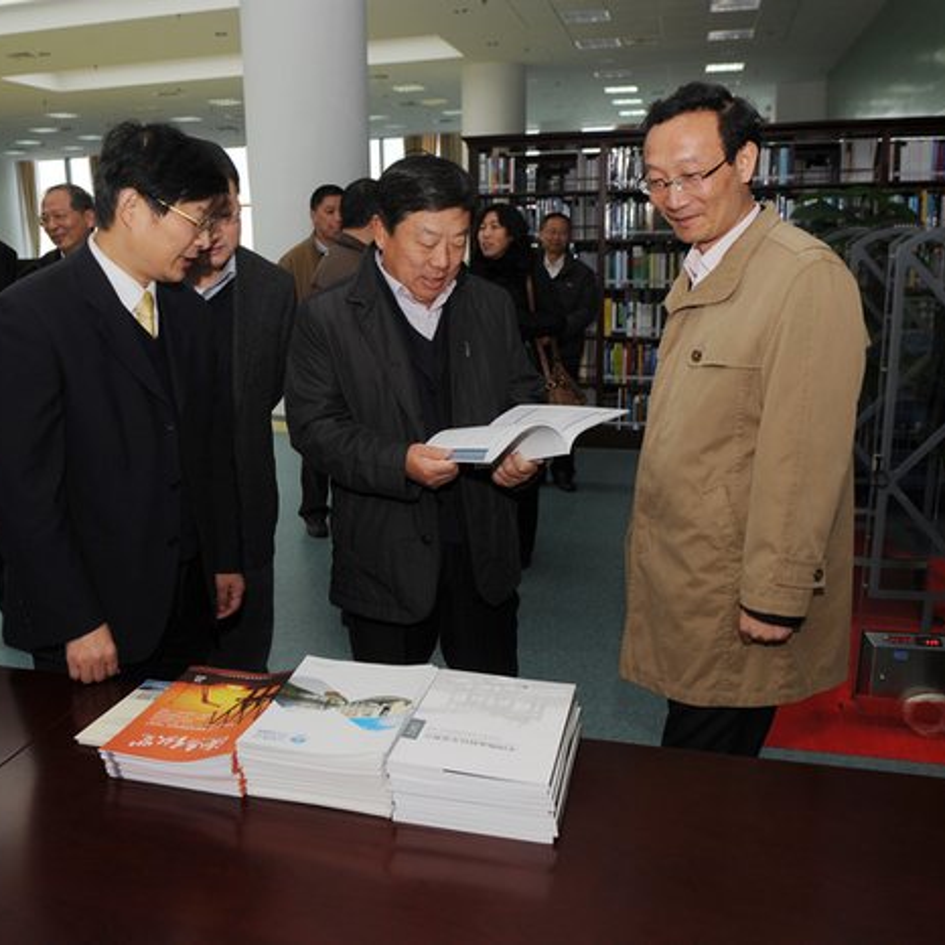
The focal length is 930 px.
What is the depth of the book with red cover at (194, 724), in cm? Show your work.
Edges: (107, 772), (288, 673)
Actual size ≈ 28.3 cm
Size in pixels = sqrt((288 - 107)^2 + (772 - 673)^2) = 206 px
Distance from the camera = focal length * actual size / size in pixels = 930 * 28.3 / 206 = 127.8 cm
